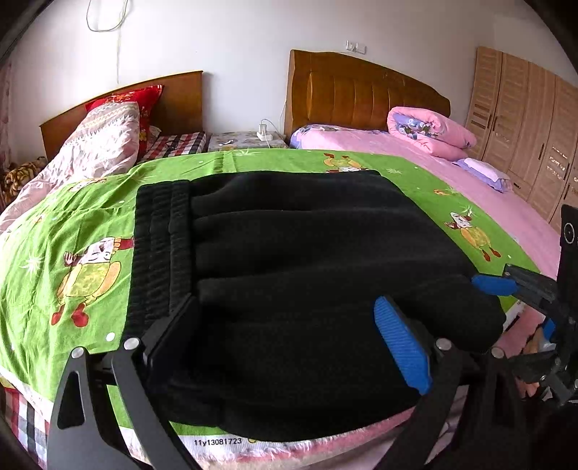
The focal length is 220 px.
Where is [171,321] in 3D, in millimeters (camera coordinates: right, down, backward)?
(-49, 35, -79)

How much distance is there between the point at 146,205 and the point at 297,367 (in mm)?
149

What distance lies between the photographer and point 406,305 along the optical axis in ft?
0.371

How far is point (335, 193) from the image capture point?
21.3 cm

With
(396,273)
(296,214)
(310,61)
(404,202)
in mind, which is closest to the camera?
(396,273)

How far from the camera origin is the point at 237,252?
13.6 centimetres

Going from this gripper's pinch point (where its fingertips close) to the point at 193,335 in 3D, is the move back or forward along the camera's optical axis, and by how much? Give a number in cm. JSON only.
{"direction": "back", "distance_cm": 3.5}

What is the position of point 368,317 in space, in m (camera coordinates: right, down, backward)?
(0.043, 0.043, -0.108)

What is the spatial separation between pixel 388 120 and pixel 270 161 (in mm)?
1493

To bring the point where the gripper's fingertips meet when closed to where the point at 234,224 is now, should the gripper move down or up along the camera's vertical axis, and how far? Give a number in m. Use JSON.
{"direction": "up", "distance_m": 0.044}

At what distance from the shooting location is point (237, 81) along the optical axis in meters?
1.220

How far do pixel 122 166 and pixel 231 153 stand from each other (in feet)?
2.005

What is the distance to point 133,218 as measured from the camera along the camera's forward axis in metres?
0.260

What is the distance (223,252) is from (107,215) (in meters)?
0.268

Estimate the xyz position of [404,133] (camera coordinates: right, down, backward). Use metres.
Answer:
(0.839, -0.749, -1.324)

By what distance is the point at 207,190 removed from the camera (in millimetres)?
172

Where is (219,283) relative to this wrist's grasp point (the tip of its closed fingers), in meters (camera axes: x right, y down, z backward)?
(-0.038, -0.010, 0.013)

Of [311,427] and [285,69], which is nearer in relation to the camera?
[311,427]

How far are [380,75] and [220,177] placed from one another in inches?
72.54

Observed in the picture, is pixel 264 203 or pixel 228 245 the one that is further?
pixel 264 203

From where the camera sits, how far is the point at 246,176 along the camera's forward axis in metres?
0.191

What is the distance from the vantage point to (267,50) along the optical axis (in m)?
1.117

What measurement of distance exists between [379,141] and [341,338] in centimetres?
137.7

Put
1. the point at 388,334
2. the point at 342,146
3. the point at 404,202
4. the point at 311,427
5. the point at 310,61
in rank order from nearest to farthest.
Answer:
the point at 311,427
the point at 388,334
the point at 404,202
the point at 342,146
the point at 310,61

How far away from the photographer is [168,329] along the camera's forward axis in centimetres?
7.5

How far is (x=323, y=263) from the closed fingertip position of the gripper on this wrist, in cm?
3.2

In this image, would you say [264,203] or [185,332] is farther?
[264,203]
